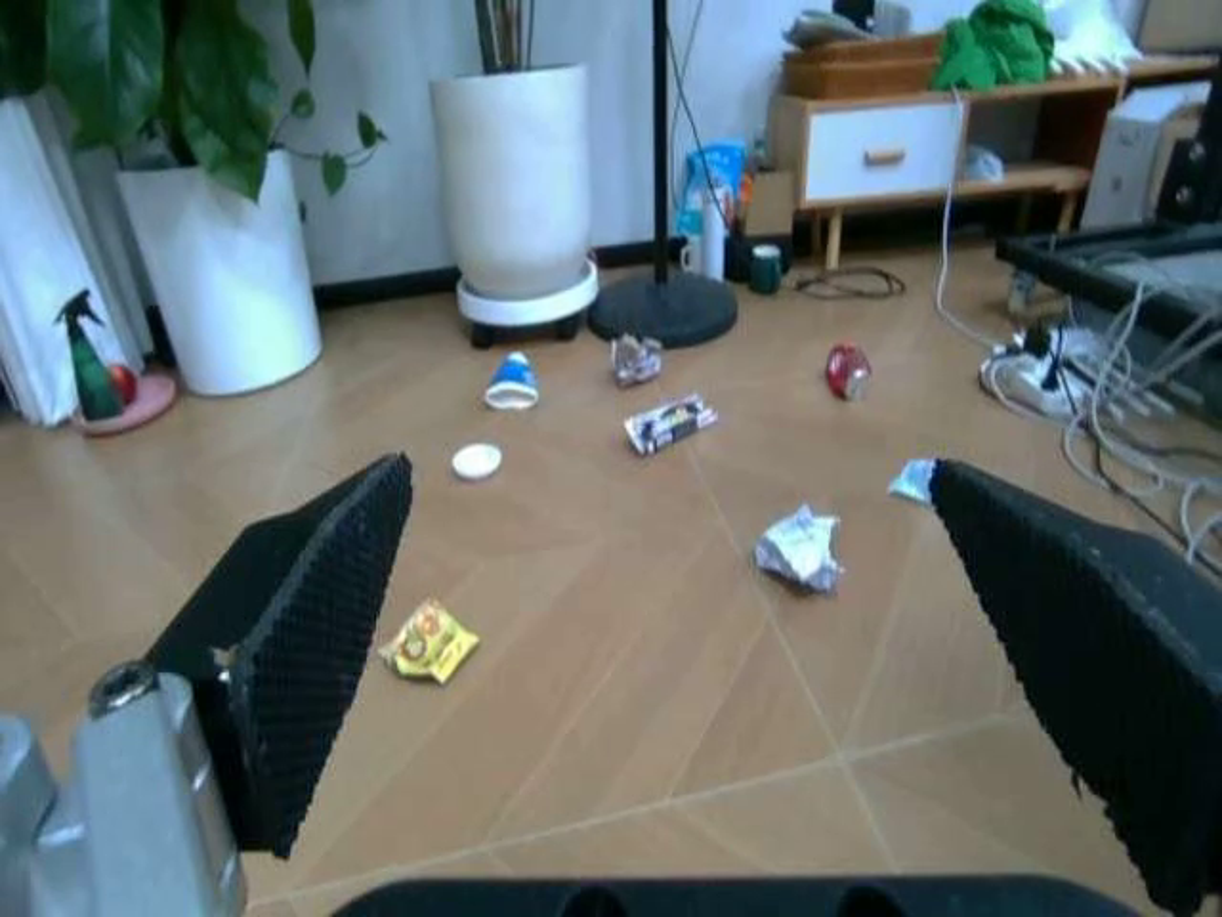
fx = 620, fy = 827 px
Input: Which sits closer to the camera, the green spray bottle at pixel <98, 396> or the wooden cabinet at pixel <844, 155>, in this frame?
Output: green spray bottle
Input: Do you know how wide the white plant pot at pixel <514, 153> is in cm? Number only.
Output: 36.7
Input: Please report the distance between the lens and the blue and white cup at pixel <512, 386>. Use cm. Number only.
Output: 137.0
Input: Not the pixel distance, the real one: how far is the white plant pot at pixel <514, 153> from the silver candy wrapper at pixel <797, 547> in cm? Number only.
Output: 96.7
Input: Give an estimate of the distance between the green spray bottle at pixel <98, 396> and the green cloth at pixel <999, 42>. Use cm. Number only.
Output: 248.7
